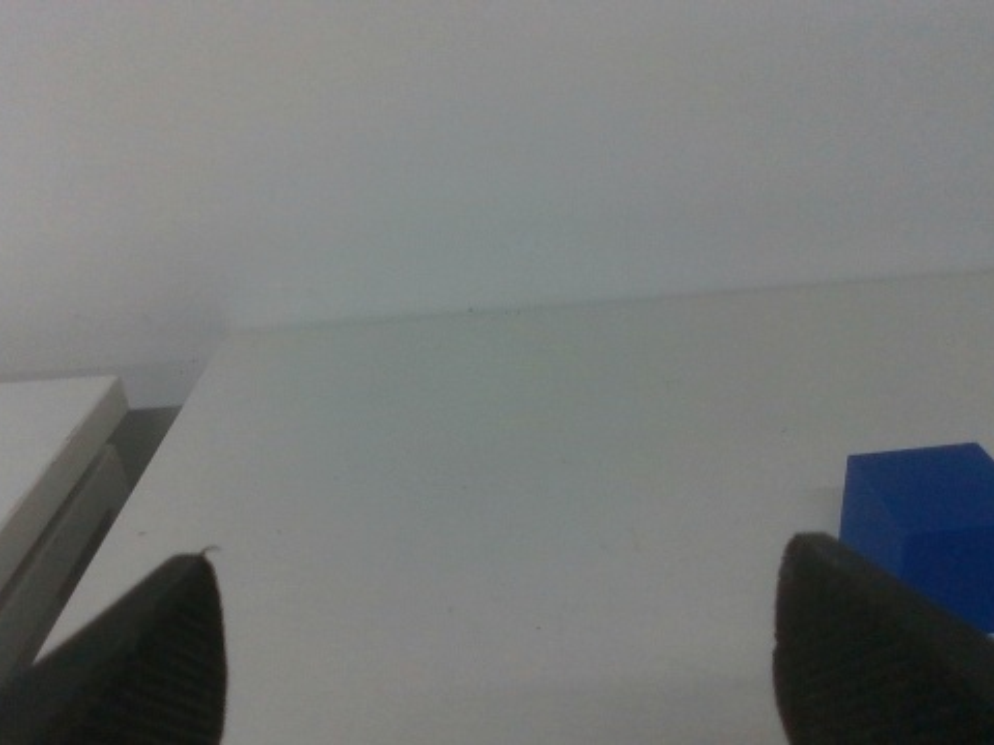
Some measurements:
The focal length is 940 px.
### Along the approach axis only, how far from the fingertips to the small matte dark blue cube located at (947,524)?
Looks like 17.6 centimetres.

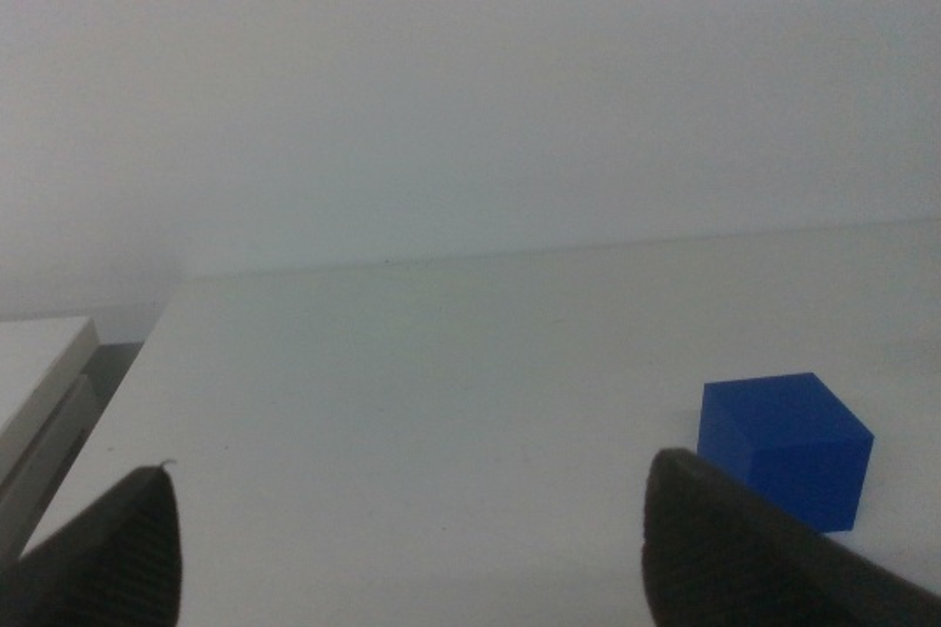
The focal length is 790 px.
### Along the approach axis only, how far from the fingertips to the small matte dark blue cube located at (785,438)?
Looks like 17.9 centimetres.

